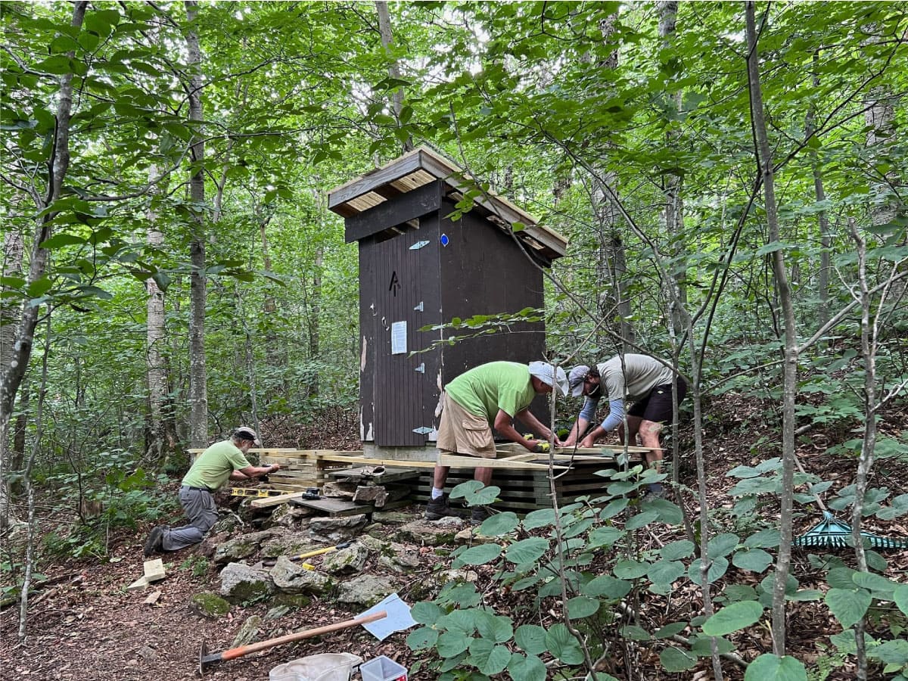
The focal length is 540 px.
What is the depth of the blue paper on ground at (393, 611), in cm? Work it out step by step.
Endpoints: (368, 632), (409, 605)
Actual size ≈ 30.5 cm
Apparent size = √((409 - 368)² + (632 - 605)²) = 49 px
Distance = focal length × actual size / apparent size = 540 × 30.5 / 49 = 336.1 cm
